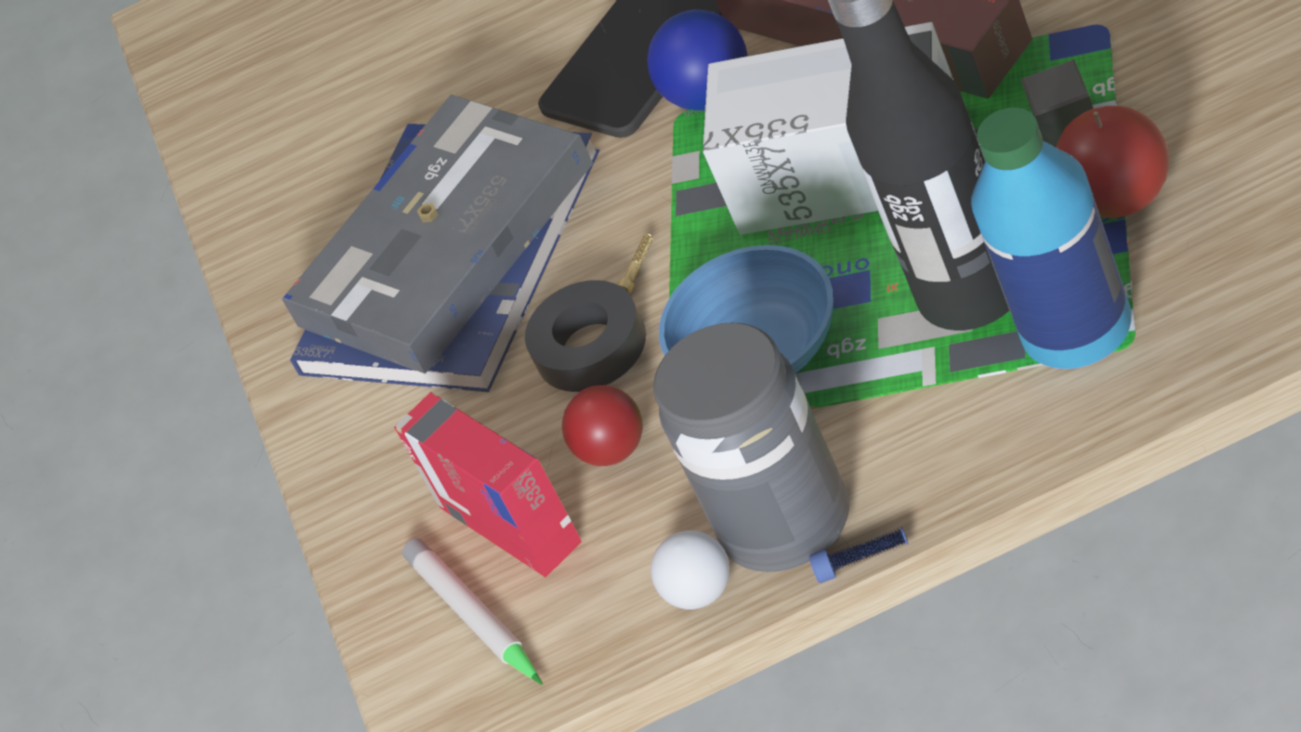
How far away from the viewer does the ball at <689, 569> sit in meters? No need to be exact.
1.9 m
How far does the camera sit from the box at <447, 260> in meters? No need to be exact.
2.1 m
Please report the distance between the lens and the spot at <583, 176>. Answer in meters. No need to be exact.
2.2 m
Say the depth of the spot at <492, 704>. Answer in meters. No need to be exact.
1.9 m
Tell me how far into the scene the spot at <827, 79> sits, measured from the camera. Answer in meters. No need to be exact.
2.0 m
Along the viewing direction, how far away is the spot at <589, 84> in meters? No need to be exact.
2.2 m
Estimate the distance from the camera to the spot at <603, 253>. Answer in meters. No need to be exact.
2.1 m
